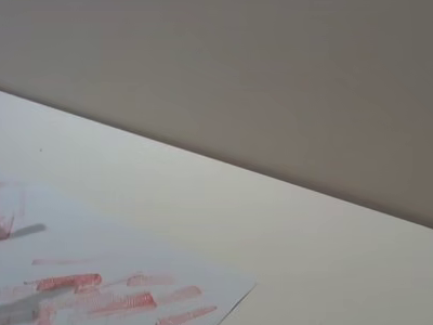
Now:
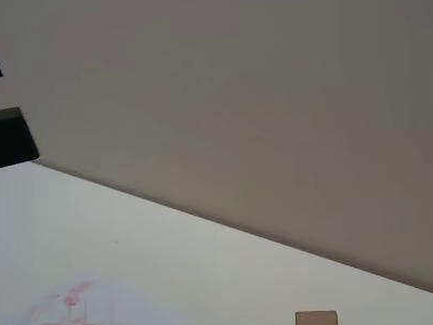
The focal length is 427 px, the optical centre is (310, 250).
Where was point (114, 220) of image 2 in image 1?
[30, 130]
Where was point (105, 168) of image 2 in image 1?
[20, 81]
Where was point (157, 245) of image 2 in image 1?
[74, 153]
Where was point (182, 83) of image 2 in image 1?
out of view
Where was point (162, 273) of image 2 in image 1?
[78, 176]
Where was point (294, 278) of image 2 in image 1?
[207, 183]
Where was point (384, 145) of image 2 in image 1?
[288, 53]
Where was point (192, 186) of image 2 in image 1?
[111, 99]
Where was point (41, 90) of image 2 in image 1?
out of view
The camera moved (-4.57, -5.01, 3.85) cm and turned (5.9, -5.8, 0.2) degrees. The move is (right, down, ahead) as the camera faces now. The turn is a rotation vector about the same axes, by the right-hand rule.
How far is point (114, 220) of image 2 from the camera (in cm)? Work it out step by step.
Same point in image 1: (30, 130)
Lens distortion: too large to triangulate
Depth ~ 48.8 cm
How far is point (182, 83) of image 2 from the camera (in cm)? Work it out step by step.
Same point in image 1: out of view, so can't triangulate
Depth ~ 45.7 cm
